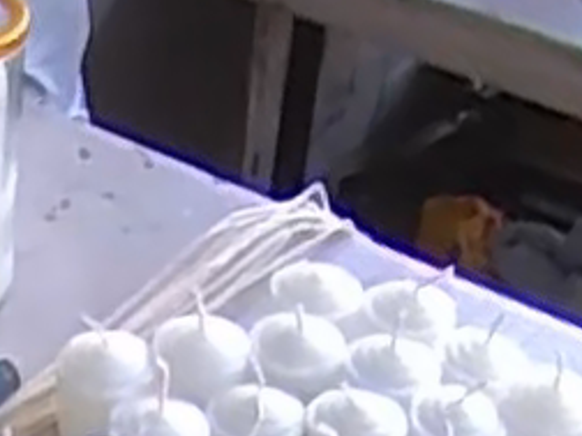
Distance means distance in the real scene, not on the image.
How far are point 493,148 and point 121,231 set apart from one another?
0.686m

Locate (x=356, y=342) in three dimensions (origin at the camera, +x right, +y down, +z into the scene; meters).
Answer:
(0.027, 0.052, 0.677)

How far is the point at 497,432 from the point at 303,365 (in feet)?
0.265

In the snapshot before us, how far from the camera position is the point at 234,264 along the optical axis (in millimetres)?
751

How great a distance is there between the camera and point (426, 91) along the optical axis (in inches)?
76.48

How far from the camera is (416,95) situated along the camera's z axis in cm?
193.6

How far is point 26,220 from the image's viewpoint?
0.810 m

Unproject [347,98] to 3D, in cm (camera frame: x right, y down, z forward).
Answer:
(6.6, -14.1, 190.6)

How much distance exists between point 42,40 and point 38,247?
132 mm

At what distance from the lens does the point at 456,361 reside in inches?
26.39

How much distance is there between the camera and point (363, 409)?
643mm

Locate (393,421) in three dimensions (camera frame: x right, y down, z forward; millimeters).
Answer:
(40, 80, 643)

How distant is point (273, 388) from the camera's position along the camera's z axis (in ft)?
2.104

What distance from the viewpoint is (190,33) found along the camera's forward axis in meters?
1.230

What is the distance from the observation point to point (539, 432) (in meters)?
0.639
